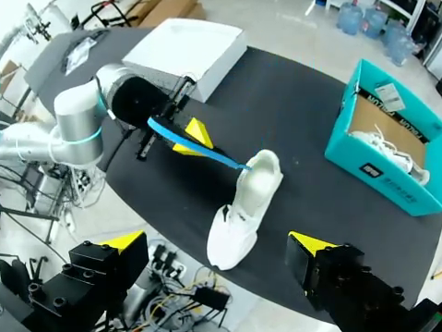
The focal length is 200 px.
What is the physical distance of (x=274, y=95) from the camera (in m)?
0.56

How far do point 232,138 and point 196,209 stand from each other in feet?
0.72

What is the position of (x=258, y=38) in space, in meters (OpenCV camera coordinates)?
(0.383, -1.300, 1.686)

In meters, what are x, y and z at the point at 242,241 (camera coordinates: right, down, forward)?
(0.044, 0.157, 0.384)

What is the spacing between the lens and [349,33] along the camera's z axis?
59.51 inches

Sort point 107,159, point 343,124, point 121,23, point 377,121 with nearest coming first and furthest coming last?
point 343,124, point 377,121, point 107,159, point 121,23

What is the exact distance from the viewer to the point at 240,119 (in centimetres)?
55.8

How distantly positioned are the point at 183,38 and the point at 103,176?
135.9 centimetres

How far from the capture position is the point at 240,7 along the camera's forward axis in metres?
1.94

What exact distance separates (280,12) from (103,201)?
2.84 metres

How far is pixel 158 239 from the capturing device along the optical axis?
3.735 ft

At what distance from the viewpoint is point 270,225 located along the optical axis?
0.46 meters

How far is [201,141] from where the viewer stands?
9.06 inches

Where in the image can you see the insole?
(198, 149)

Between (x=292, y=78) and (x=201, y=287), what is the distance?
1.15 metres

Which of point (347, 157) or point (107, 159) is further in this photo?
point (107, 159)

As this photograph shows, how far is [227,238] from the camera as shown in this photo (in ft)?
1.30

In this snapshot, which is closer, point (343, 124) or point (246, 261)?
point (343, 124)
